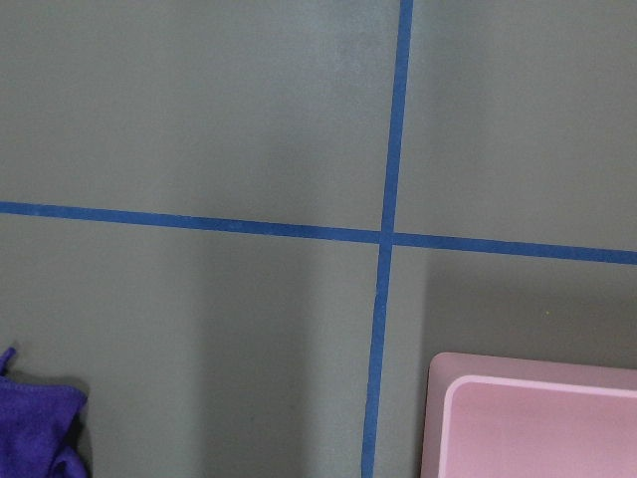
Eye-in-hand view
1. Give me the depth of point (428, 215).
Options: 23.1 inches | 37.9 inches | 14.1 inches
14.1 inches
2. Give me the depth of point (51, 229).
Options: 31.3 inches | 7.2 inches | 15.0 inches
15.0 inches
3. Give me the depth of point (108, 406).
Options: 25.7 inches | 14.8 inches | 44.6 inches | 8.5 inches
14.8 inches
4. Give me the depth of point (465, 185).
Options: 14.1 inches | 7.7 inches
14.1 inches
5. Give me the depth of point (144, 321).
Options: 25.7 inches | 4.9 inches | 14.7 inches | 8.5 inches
14.7 inches
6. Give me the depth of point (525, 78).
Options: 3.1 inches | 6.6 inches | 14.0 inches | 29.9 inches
14.0 inches
